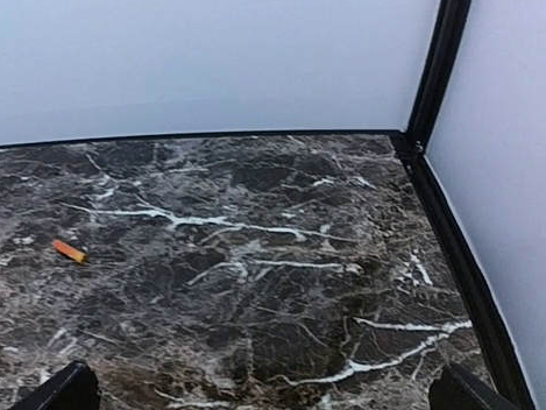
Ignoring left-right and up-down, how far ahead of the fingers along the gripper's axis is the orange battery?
24.8 cm.
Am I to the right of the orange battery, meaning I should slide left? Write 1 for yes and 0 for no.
1
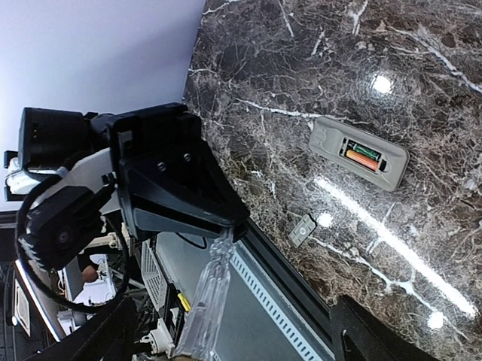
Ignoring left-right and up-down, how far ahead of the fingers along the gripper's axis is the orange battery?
19.8 cm.
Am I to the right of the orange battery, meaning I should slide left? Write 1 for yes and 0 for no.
0
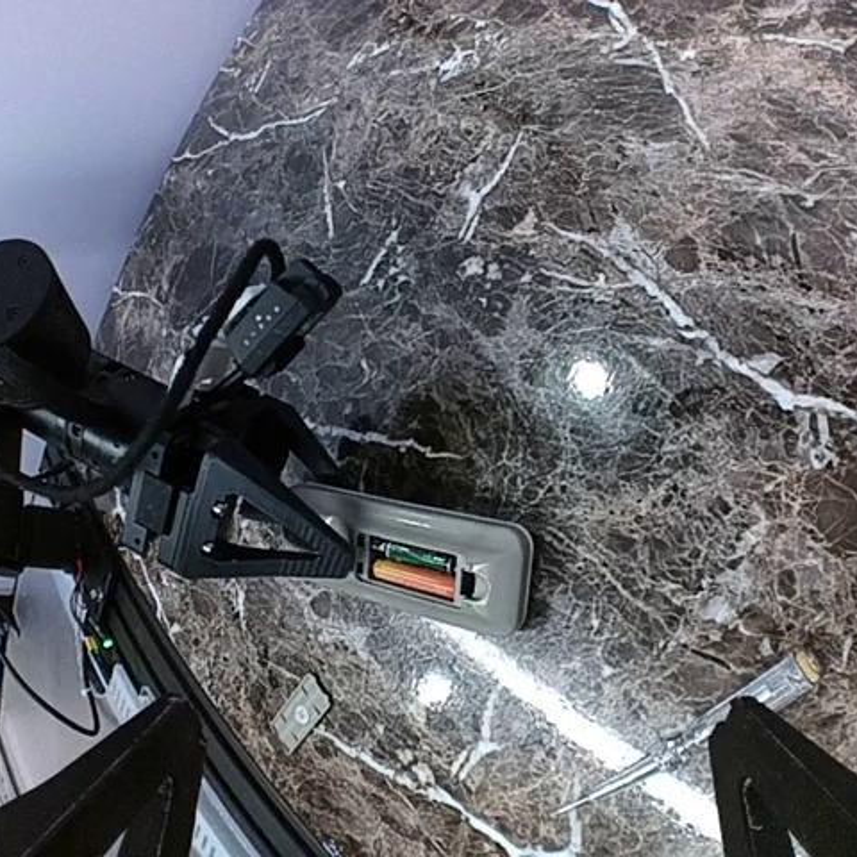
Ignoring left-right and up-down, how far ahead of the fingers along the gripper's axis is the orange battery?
14.8 cm.
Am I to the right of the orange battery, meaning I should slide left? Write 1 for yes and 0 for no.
1
